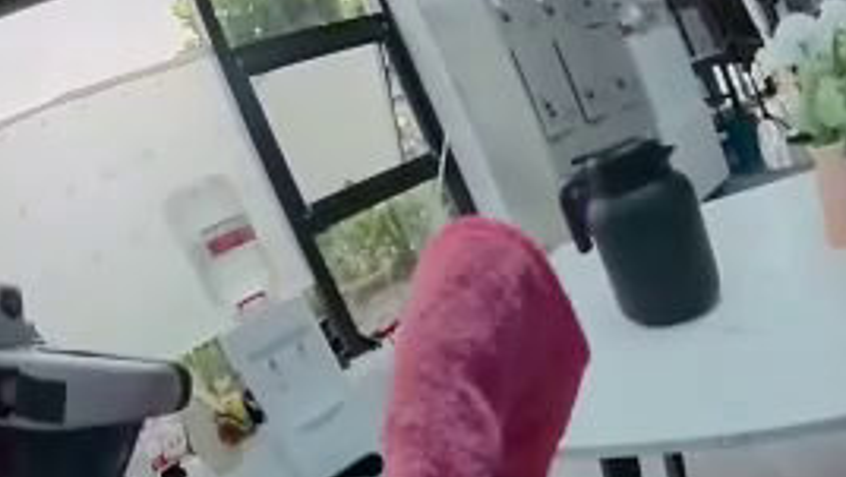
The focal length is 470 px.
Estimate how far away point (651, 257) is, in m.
0.52
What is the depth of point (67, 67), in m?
1.76
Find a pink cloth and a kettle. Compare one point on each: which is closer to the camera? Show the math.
Pink cloth: pixel (494, 349), depth: about 10.2 cm
Kettle: pixel (626, 206), depth: about 52.2 cm
Depths: 10.2 < 52.2
Answer: pink cloth
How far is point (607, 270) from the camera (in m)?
0.58
